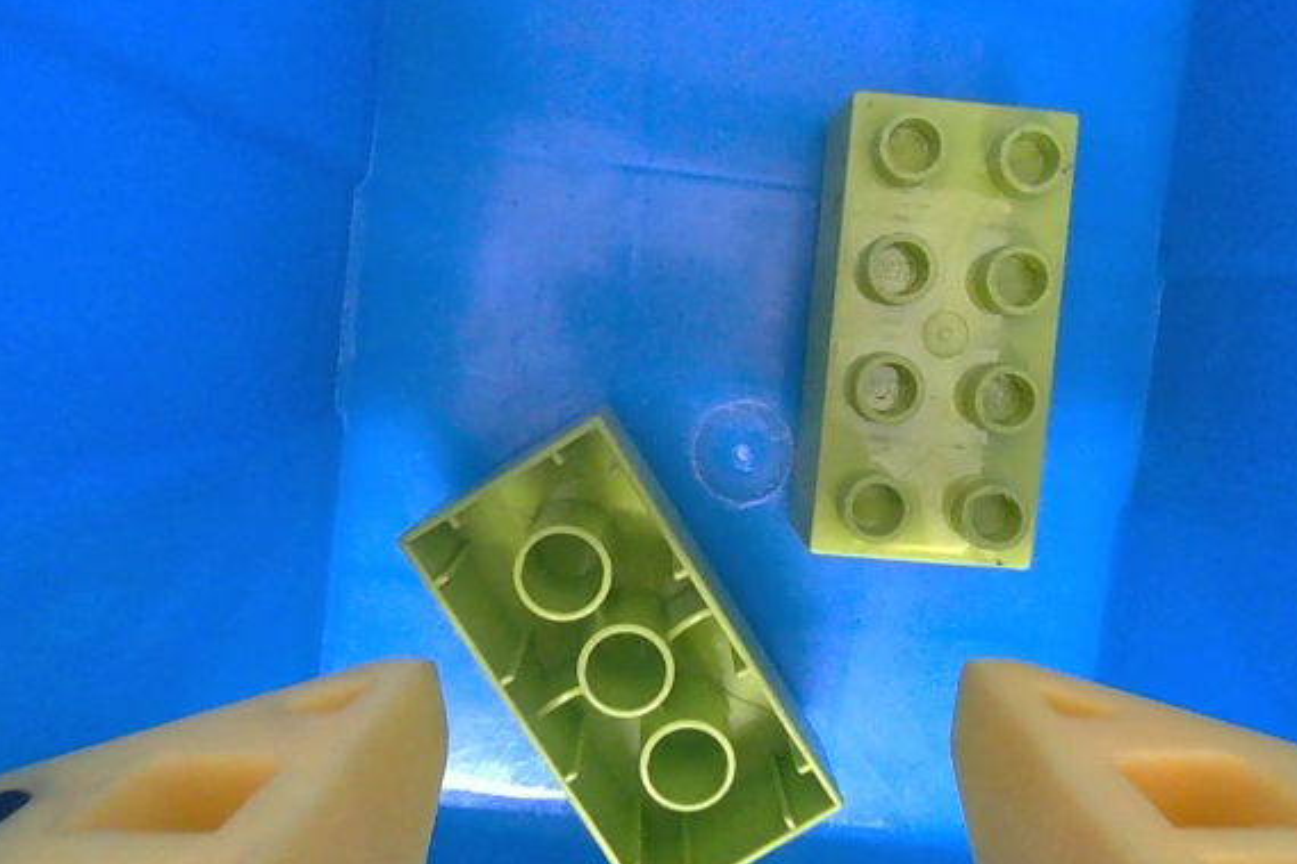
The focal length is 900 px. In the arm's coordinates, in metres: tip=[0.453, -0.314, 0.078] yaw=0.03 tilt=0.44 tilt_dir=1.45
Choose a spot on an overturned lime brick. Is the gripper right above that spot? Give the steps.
Overturned lime brick: pixel (623, 666)
Spot straight below the gripper: (684, 633)
Error right in the picture ~ -0.008 m
Error up in the picture ~ -0.006 m
Picture right, in the arm's axes = (cos(yaw), sin(yaw)) = (cos(0.03), sin(0.03)) = (1.000, 0.030)
Picture up, in the arm's axes = (-sin(yaw), cos(yaw)) = (-0.030, 1.000)
Move = error right * picture right + error up * picture up = -0.008 * (1.000, 0.030) + (-0.006) * (-0.030, 1.000) = (-0.008, -0.006) m
Target = tip + move = (0.453, -0.314) + (-0.008, -0.006) = (0.445, -0.320) m
Distance to move = sqrt((-0.008)**2 + (-0.006)**2) = 0.010 m
Lined up (within 0.02 m)? 0.010 < 0.02, so yes
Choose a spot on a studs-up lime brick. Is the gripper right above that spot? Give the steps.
Studs-up lime brick: pixel (944, 356)
Spot straight below the gripper: (684, 633)
Error right in the picture ~ 0.035 m
Error up in the picture ~ 0.037 m
Picture right, in the arm's axes = (cos(yaw), sin(yaw)) = (cos(0.03), sin(0.03)) = (1.000, 0.030)
Picture up, in the arm's axes = (-sin(yaw), cos(yaw)) = (-0.030, 1.000)
Move = error right * picture right + error up * picture up = 0.035 * (1.000, 0.030) + 0.037 * (-0.030, 1.000) = (0.034, 0.038) m
Target = tip + move = (0.453, -0.314) + (0.034, 0.038) = (0.487, -0.276) m
Distance to move = sqrt(0.034**2 + 0.038**2) = 0.051 m
Lined up (within 0.02 m)? 0.051 >= 0.02, so no
